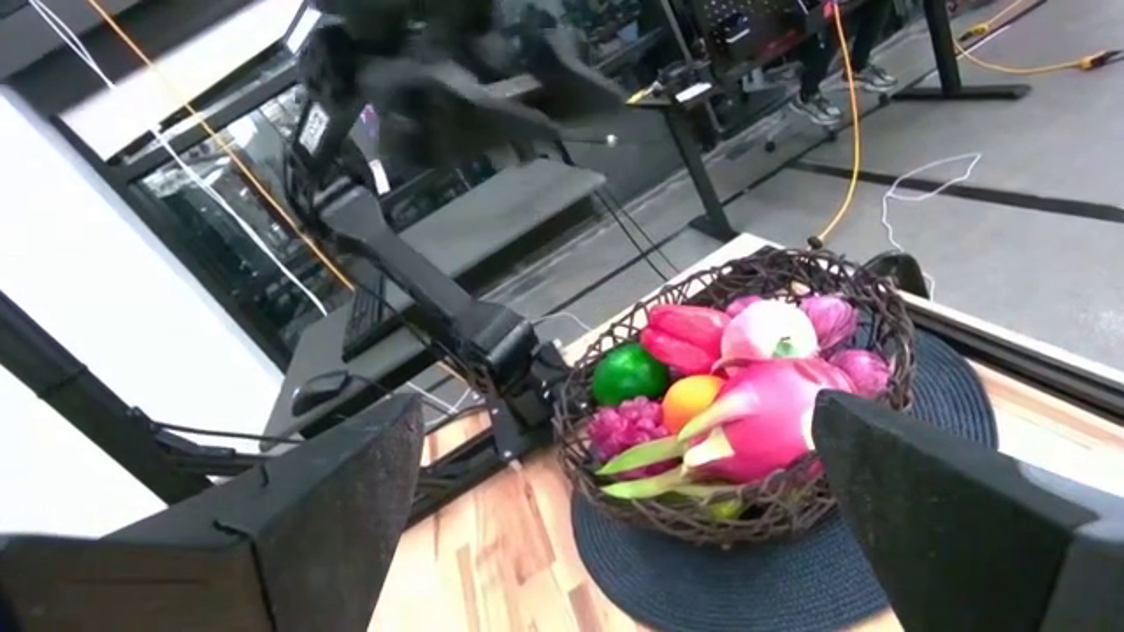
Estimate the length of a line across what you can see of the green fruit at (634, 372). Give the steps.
Physical size ≈ 7.2 cm
Edges: (591, 381), (664, 366)
Size in pixels = √((664 − 591)² + (381 − 366)²) = 75 px
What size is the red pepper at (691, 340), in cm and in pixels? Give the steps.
Physical size ≈ 7.2 cm
Edges: (645, 328), (720, 348)
Size in pixels = √((720 − 645)² + (348 − 328)²) = 78 px
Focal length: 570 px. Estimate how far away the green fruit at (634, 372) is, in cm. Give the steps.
Distance = focal length × physical size / size in pixels = 570 × 7.2 / 75 = 54.7 cm
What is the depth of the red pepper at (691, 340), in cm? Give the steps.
Distance = focal length × physical size / size in pixels = 570 × 7.2 / 78 = 52.6 cm
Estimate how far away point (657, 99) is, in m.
2.498
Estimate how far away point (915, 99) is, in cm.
304.9
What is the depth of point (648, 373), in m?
0.526
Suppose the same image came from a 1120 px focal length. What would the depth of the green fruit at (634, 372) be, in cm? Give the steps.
Distance = focal length × physical size / size in pixels = 1120 × 7.2 / 75 = 107.5 cm
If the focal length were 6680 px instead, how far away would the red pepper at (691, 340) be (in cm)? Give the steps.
Distance = focal length × physical size / size in pixels = 6680 × 7.2 / 78 = 616.6 cm
